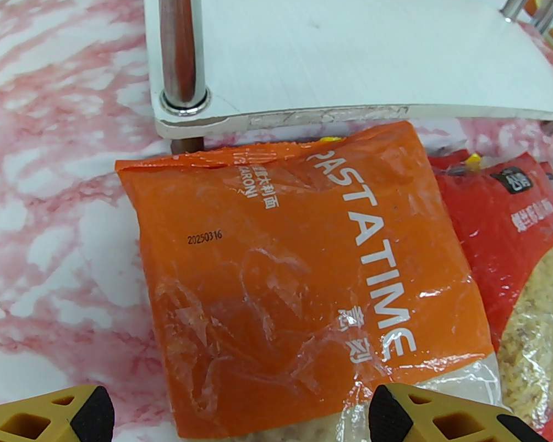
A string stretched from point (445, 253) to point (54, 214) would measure 25.0 centimeters.
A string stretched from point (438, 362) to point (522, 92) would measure 30.5 centimeters.
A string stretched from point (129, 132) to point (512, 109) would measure 34.0 centimeters.
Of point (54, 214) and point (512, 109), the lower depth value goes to point (54, 214).
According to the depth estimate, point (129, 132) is 26.9 centimeters from the camera.
